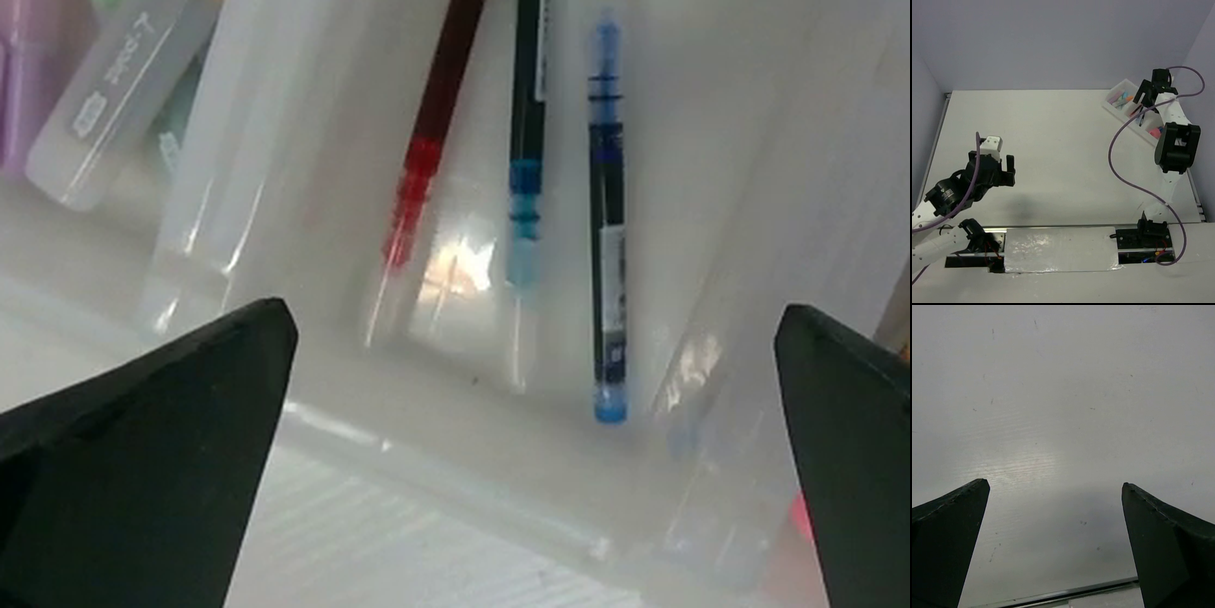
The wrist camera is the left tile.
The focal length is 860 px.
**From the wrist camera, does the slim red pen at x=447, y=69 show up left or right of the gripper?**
left

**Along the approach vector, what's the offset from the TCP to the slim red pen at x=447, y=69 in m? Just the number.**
0.101

